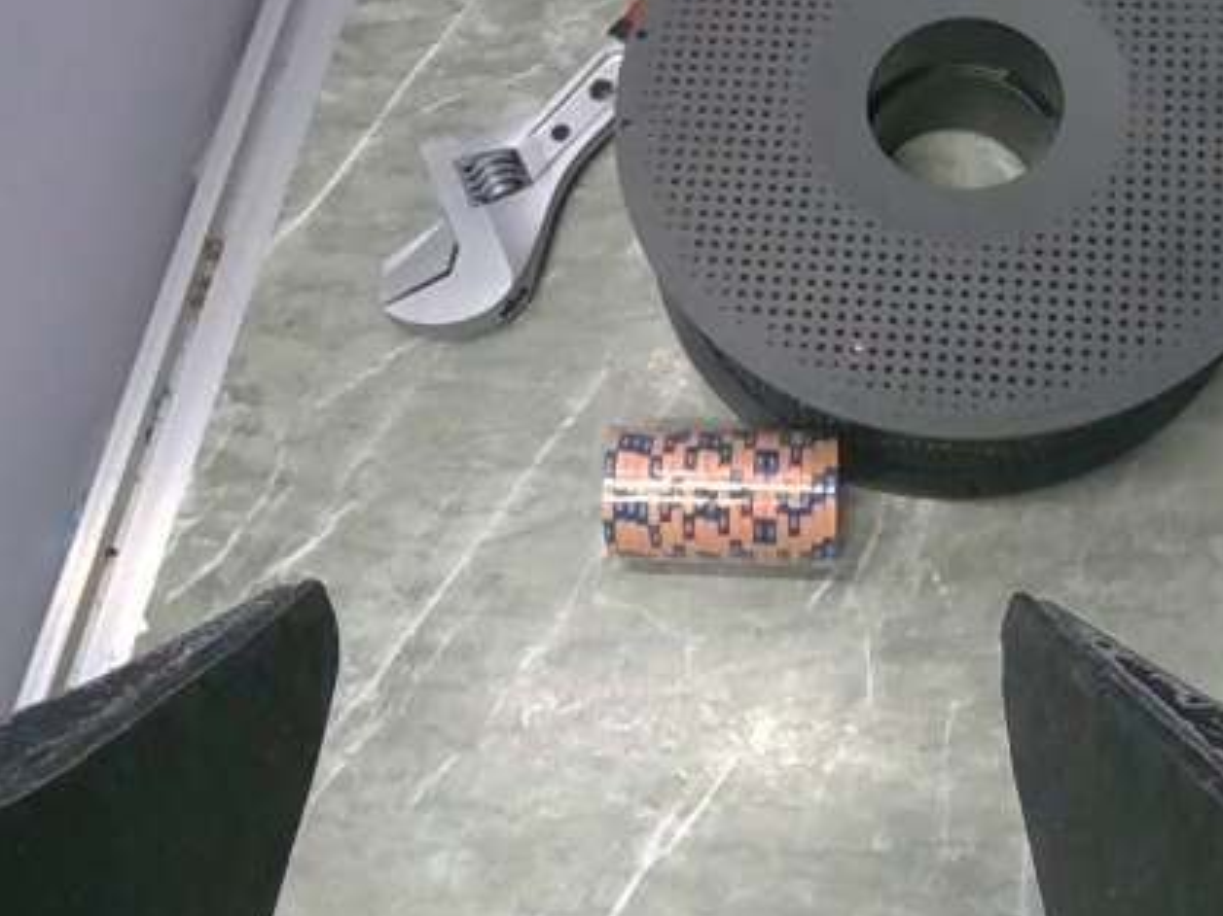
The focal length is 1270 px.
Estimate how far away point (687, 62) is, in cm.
36.5
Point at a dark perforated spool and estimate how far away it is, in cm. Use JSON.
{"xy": [976, 129], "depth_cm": 41.5}
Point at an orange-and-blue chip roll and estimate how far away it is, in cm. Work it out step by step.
Position in the image: (725, 497)
Edge pixels: (602, 498), (842, 498)
Size in the image = 842 - 602 = 240 px
Actual size ≈ 6.8 cm
Depth = focal length * actual size / size in the image = 1270 * 6.8 / 240 = 36.0 cm
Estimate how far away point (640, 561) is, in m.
0.396
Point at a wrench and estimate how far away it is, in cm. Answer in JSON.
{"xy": [503, 173], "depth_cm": 42.4}
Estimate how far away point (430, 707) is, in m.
0.391
